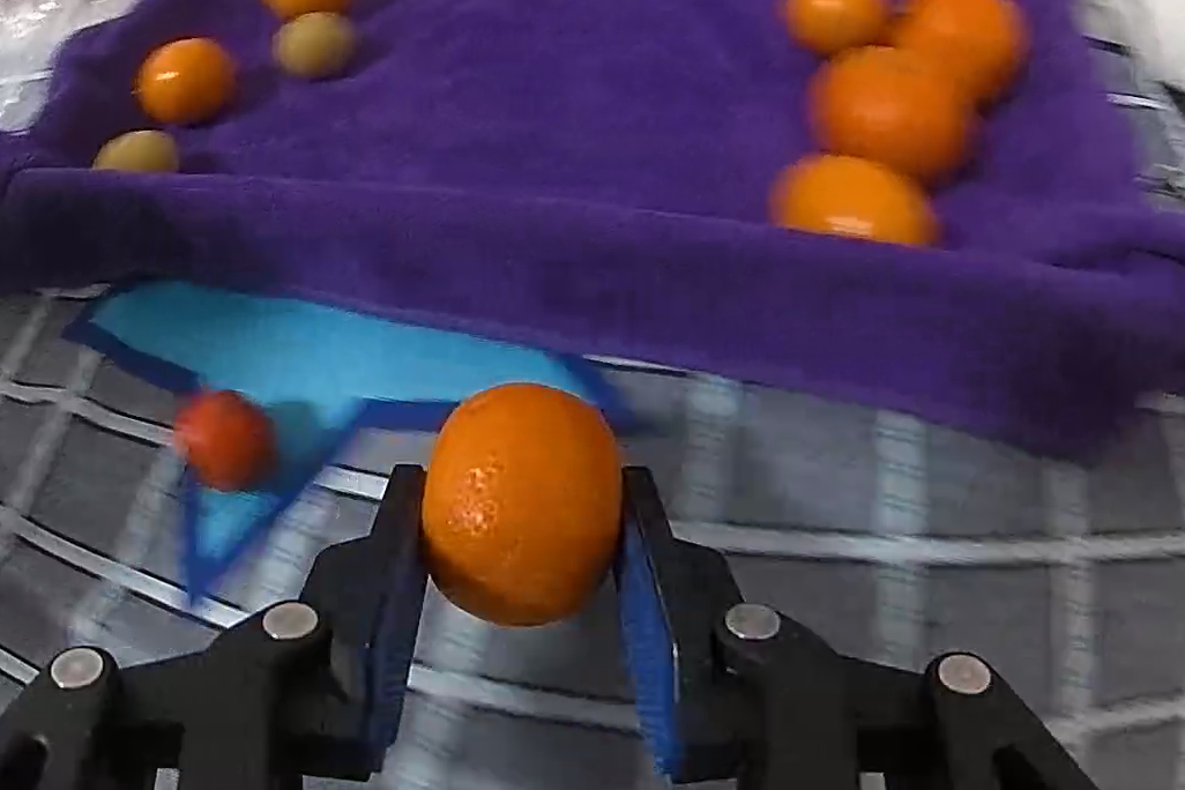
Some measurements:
[INFO] the orange at (521,498) width estimate: 29 mm
